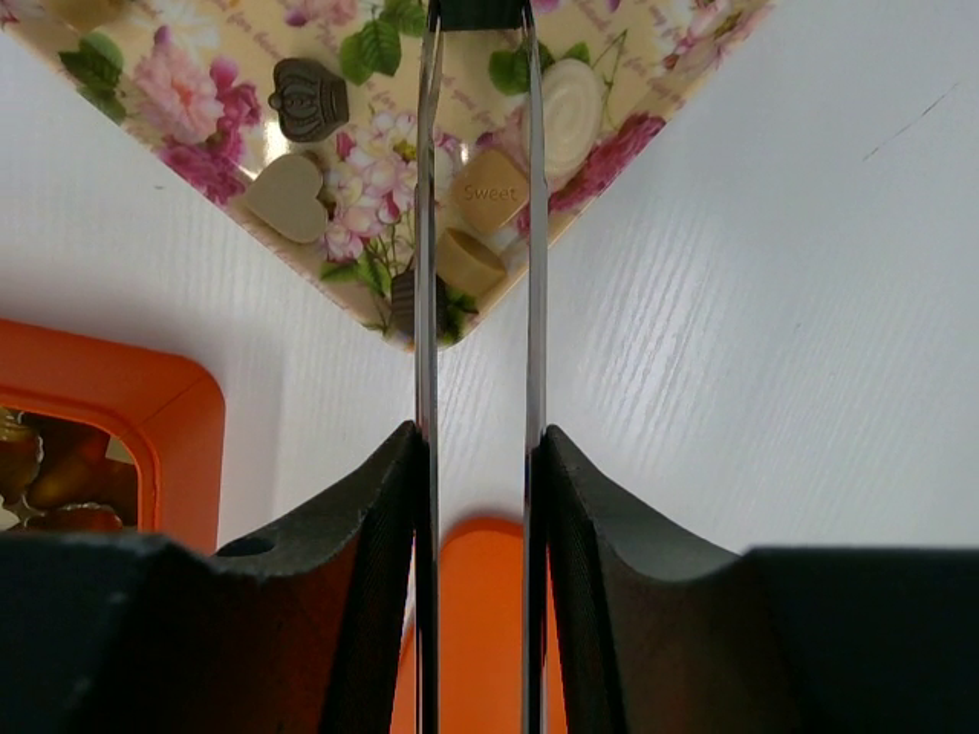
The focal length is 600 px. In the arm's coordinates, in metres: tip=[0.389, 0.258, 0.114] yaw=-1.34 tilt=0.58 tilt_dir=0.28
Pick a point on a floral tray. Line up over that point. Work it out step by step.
Floral tray: pixel (175, 69)
Spot straight below the gripper: (493, 342)
Error right in the picture ≈ -0.109 m
Error up in the picture ≈ 0.099 m
Picture right, in the arm's axes = (cos(yaw), sin(yaw)) = (cos(-1.34), sin(-1.34)) = (0.229, -0.973)
Picture up, in the arm's axes = (-sin(yaw), cos(yaw)) = (0.973, 0.229)
Move = error right × picture right + error up × picture up = -0.109 × (0.229, -0.973) + 0.099 × (0.973, 0.229) = (0.071, 0.129) m
Target = tip + move = (0.389, 0.258) + (0.071, 0.129) = (0.460, 0.387) m
Distance to move = √(0.071² + 0.129²) = 0.147 m
Lined up already (within 0.02 m)? 0.147 ≥ 0.02, so no
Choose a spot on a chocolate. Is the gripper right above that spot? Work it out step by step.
Chocolate: pixel (311, 103)
Spot straight below the gripper: (493, 342)
Error right in the picture ≈ -0.058 m
Error up in the picture ≈ 0.086 m
Picture right, in the arm's axes = (cos(yaw), sin(yaw)) = (cos(-1.34), sin(-1.34)) = (0.229, -0.973)
Picture up, in the arm's axes = (-sin(yaw), cos(yaw)) = (0.973, 0.229)
Move = error right × picture right + error up × picture up = -0.058 × (0.229, -0.973) + 0.086 × (0.973, 0.229) = (0.070, 0.076) m
Target = tip + move = (0.389, 0.258) + (0.070, 0.076) = (0.459, 0.334) m
Distance to move = √(0.070² + 0.076²) = 0.103 m
Lined up (within 0.02 m)? 0.103 ≥ 0.02, so no
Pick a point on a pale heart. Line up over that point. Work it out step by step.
Pale heart: pixel (283, 191)
Spot straight below the gripper: (493, 342)
Error right in the picture ≈ -0.072 m
Error up in the picture ≈ 0.058 m
Picture right, in the arm's axes = (cos(yaw), sin(yaw)) = (cos(-1.34), sin(-1.34)) = (0.229, -0.973)
Picture up, in the arm's axes = (-sin(yaw), cos(yaw)) = (0.973, 0.229)
Move = error right × picture right + error up × picture up = -0.072 × (0.229, -0.973) + 0.058 × (0.973, 0.229) = (0.040, 0.083) m
Target = tip + move = (0.389, 0.258) + (0.040, 0.083) = (0.429, 0.341) m
Distance to move = √(0.040² + 0.083²) = 0.092 m
Lined up already (within 0.02 m)? 0.092 ≥ 0.02, so no
